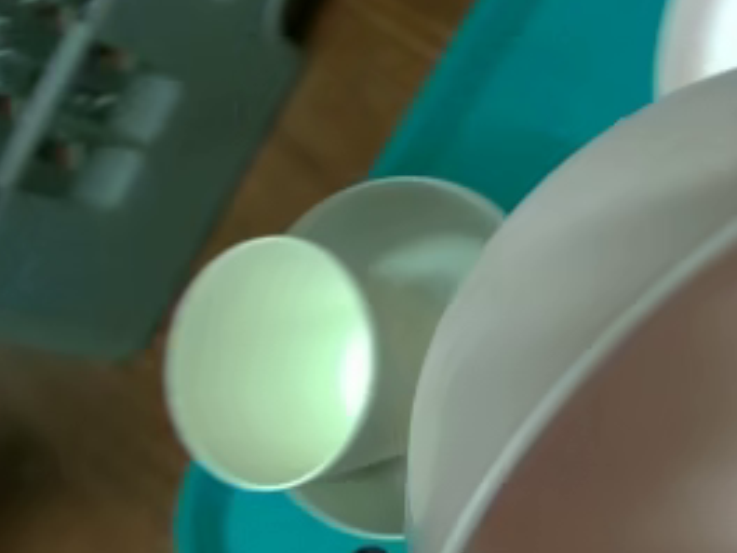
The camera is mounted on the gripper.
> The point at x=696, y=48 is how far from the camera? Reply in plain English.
The camera is 11.8 inches from the point at x=696, y=48.
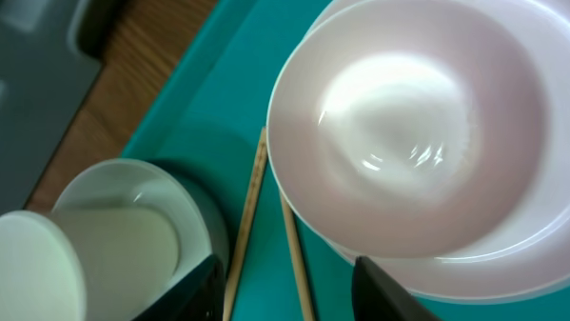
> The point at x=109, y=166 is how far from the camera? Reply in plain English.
The camera is 7.7 inches from the point at x=109, y=166.
